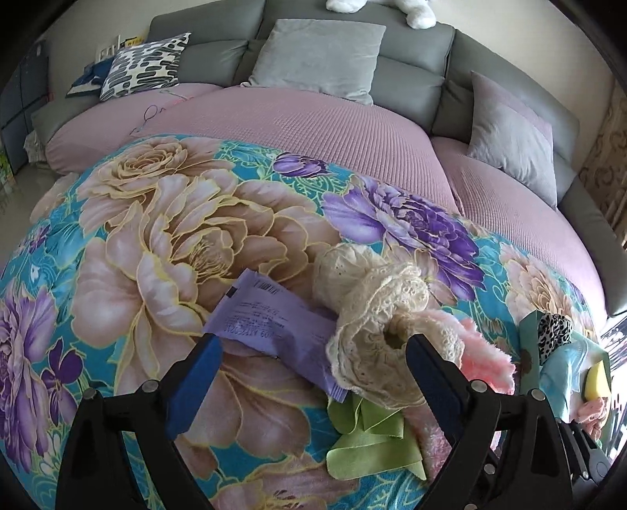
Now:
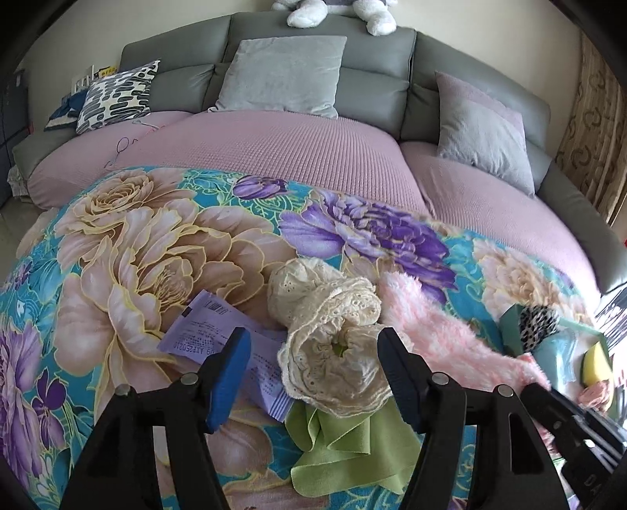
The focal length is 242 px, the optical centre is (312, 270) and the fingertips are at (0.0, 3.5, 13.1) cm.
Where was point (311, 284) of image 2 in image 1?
[361, 269]
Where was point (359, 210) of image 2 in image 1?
[398, 200]
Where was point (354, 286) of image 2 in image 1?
[403, 272]
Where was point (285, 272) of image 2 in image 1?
[336, 255]
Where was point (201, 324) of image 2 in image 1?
[254, 305]
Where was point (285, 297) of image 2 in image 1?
[336, 280]
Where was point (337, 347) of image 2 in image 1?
[390, 336]
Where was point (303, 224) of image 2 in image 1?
[346, 207]
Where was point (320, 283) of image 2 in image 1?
[370, 269]
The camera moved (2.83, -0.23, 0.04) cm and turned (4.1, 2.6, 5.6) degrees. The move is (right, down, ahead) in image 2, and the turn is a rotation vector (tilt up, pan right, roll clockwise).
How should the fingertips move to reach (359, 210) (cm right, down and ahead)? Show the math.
In image 1: (398, 200)
Lens distortion: too large to triangulate
Estimated depth ≈ 29.6 cm
Right of the camera ≈ 6.0 cm
Down from the camera ≈ -7.6 cm
From the fingertips = (right, down, depth) − fingertips = (6.0, -7.6, 29.6) − (0.0, 3.5, 13.1) = (6.0, -11.1, 16.5) cm
Between the fingers? no
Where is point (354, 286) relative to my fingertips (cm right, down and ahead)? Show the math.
In image 1: (403, 272)
Lens distortion: too large to triangulate
Estimated depth ≈ 13.9 cm
Right of the camera = (x − centre x) × depth / focal length = (354 − 312) × 13.9 / 242 = 2.4 cm
Down from the camera = (y − centre y) × depth / focal length = (286 − 270) × 13.9 / 242 = 0.9 cm
From the fingertips = (right, down, depth) − fingertips = (2.4, 0.9, 13.9) − (0.0, 3.5, 13.1) = (2.4, -2.6, 0.8) cm
Between the fingers? no
